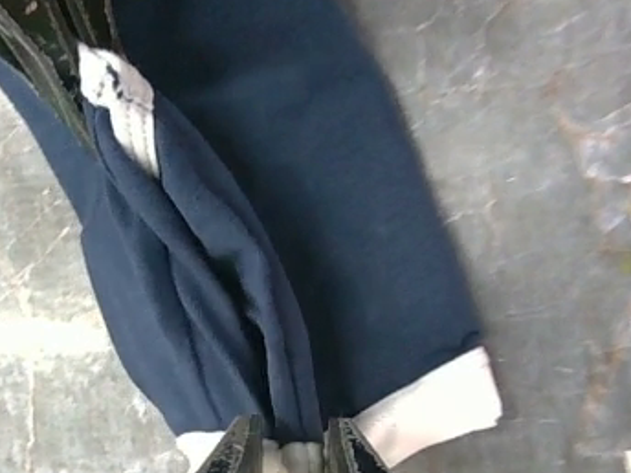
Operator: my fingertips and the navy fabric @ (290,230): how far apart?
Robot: 57 mm
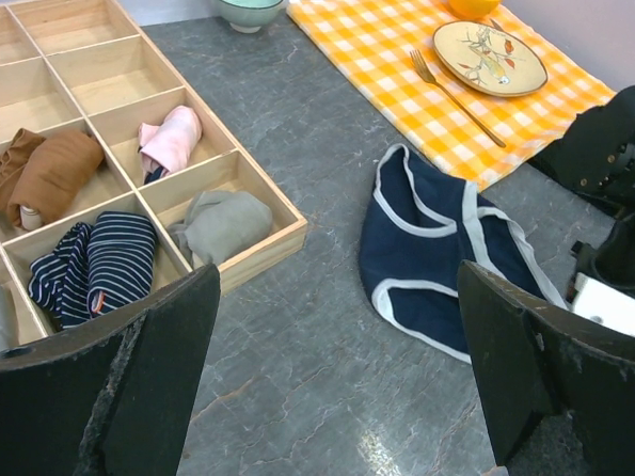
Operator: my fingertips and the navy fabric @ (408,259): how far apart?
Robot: 307 mm
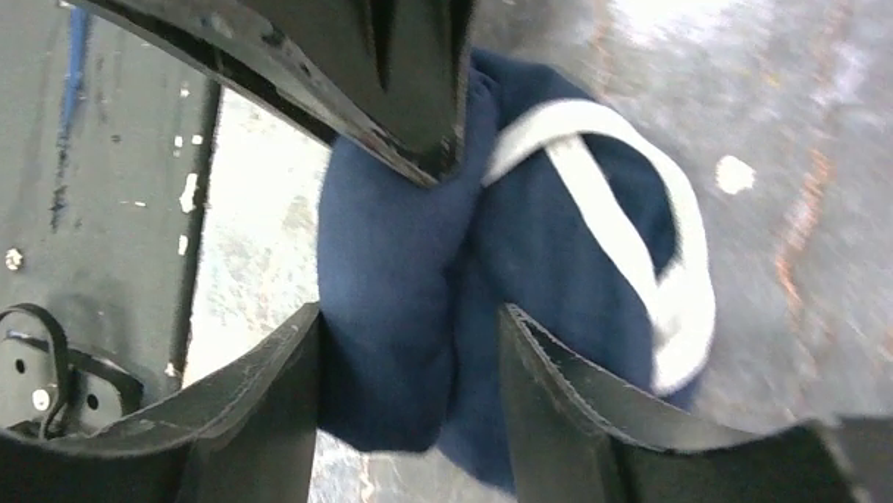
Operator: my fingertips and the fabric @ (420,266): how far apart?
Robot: 22 mm
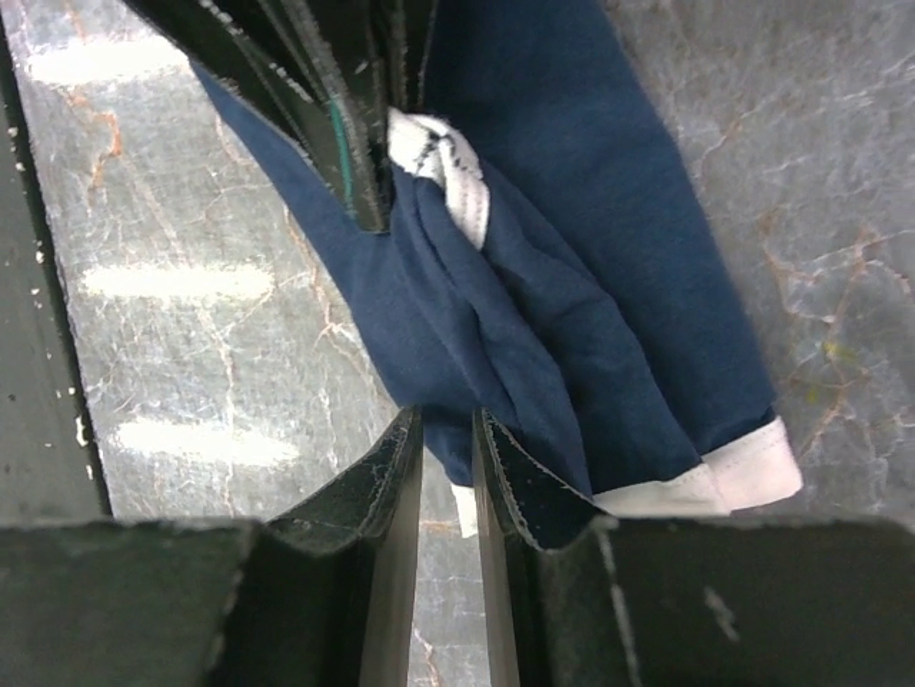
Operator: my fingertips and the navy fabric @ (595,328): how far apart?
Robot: 46 mm
